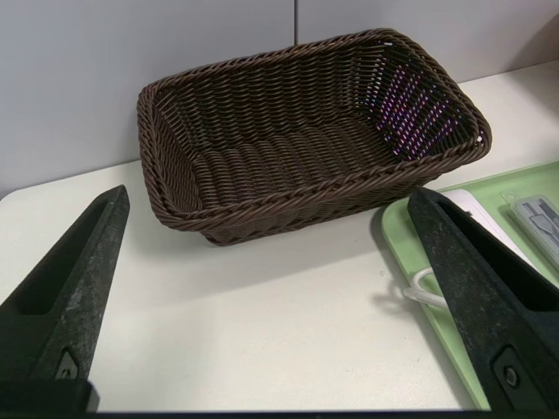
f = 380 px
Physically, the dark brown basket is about 29.7 centimeters in length.
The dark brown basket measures 19.1 centimeters across.
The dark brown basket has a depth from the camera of 46.3 centimeters.
